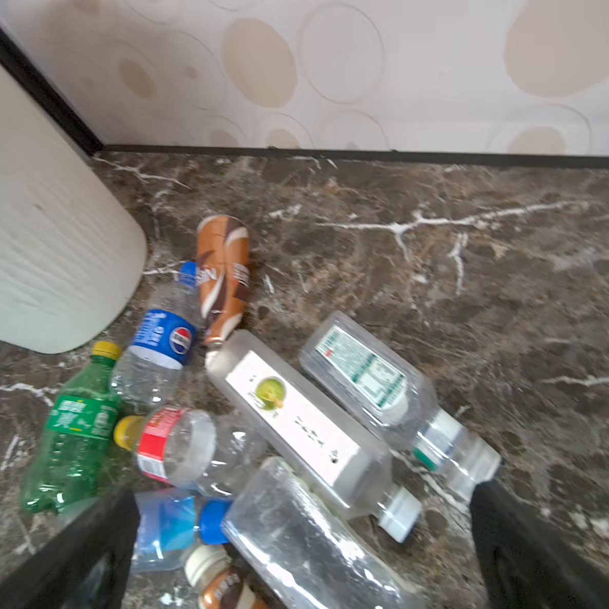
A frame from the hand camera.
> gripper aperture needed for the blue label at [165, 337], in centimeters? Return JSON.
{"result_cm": 5.6}
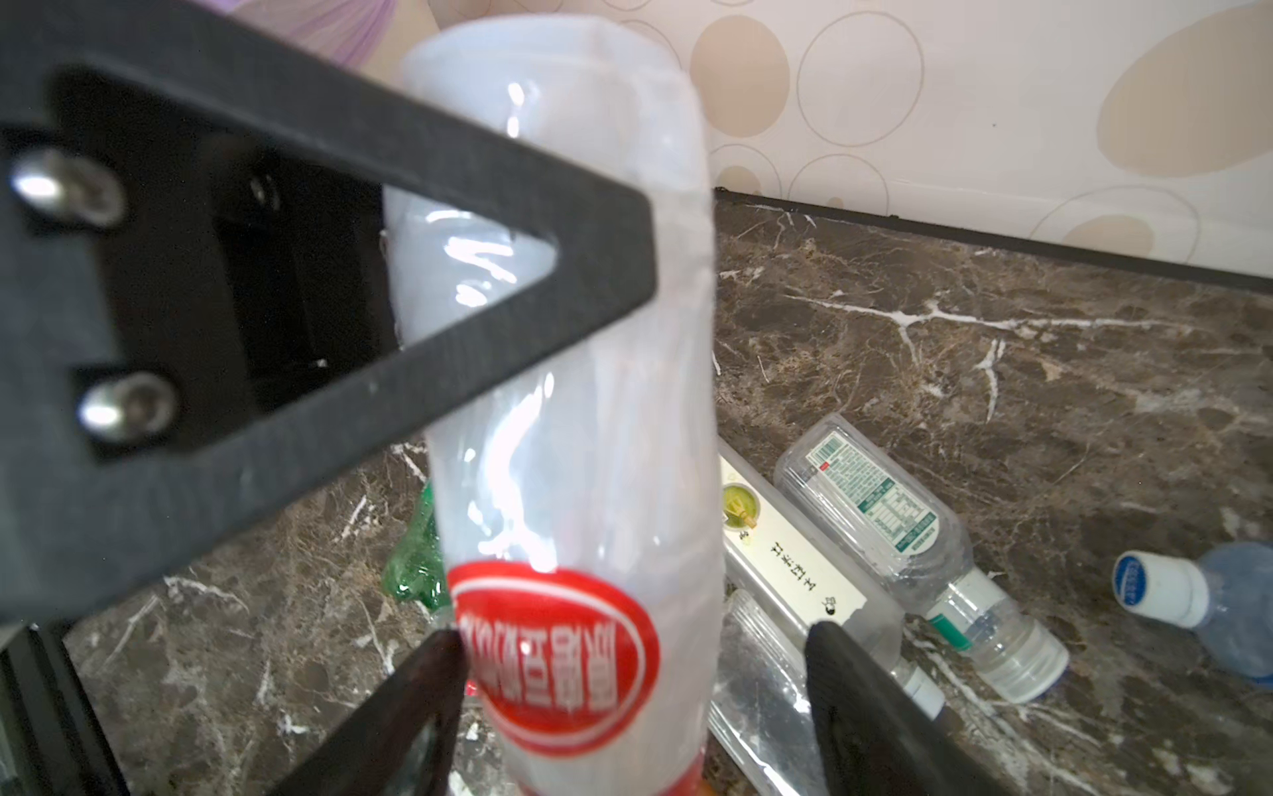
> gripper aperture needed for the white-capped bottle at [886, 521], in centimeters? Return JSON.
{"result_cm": 5.4}
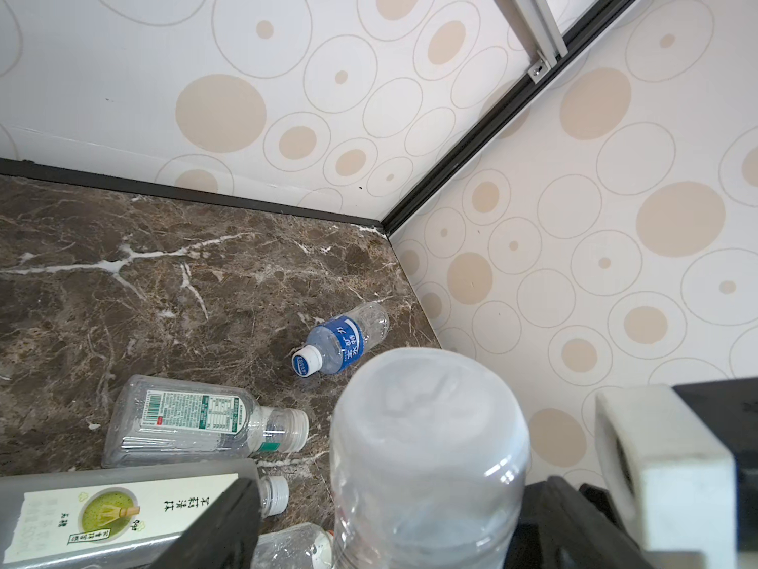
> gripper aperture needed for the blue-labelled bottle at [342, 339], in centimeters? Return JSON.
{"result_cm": 5.9}
